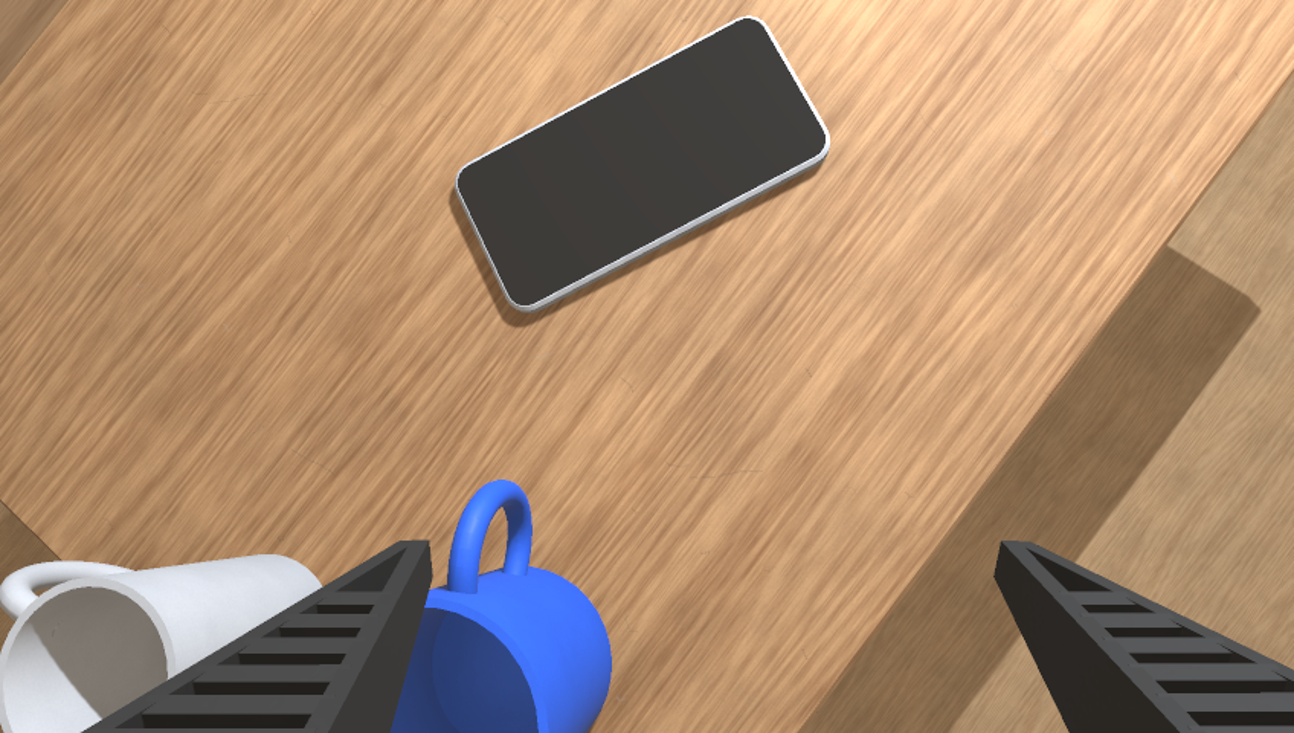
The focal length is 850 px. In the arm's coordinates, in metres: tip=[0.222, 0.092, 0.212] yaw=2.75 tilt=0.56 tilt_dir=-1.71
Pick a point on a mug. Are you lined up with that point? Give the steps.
Mug: at (525, 617)
Going straight down, the gripper lands at: (750, 508)
Offset right in the image ≈ -0.072 m
Offset up in the image ≈ -0.034 m
Image right, in the arm's axes = (cos(yaw), sin(yaw)) = (cos(2.75), sin(2.75)) = (-0.924, 0.382)
Image up, in the arm's axes = (-sin(yaw), cos(yaw)) = (-0.382, -0.924)
Move = offset right * image right + offset up * image up = -0.072 * (-0.924, 0.382) + (-0.034) * (-0.382, -0.924) = (0.080, 0.004) m
New position = tip + move = (0.222, 0.092) + (0.080, 0.004) = (0.302, 0.096) m
Length of the move = sqrt(0.080^2 + 0.004^2) = 0.080 m
Lined up (within 0.02 m)? 0.080 >= 0.02, so no
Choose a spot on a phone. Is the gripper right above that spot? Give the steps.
Phone: at (641, 164)
Going straight down, the gripper lands at: (750, 508)
Offset right in the image ≈ -0.046 m
Offset up in the image ≈ 0.149 m
Image right, in the arm's axes = (cos(yaw), sin(yaw)) = (cos(2.75), sin(2.75)) = (-0.924, 0.382)
Image up, in the arm's axes = (-sin(yaw), cos(yaw)) = (-0.382, -0.924)
Move = offset right * image right + offset up * image up = -0.046 * (-0.924, 0.382) + 0.149 * (-0.382, -0.924) = (-0.014, -0.155) m
New position = tip + move = (0.222, 0.092) + (-0.014, -0.155) = (0.208, -0.063) m
Length of the move = sqrt((-0.014)^2 + (-0.155)^2) = 0.156 m
Lined up (within 0.02 m)? 0.156 >= 0.02, so no
